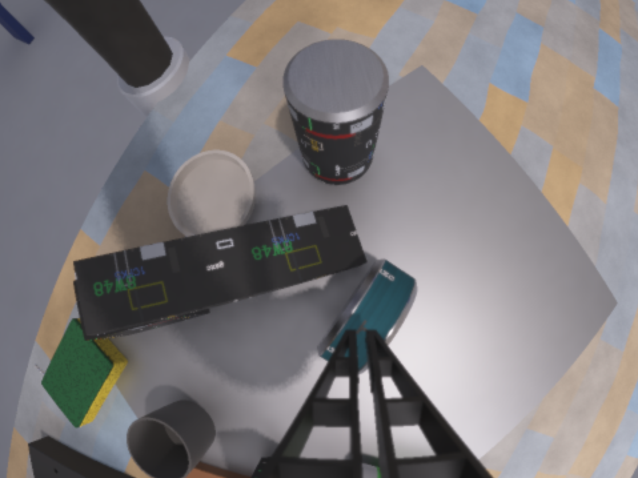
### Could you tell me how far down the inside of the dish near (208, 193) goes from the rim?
0.012 meters.

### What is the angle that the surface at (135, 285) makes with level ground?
25°.

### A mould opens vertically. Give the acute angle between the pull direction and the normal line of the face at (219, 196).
0°.

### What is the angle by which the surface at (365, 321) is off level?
3°.

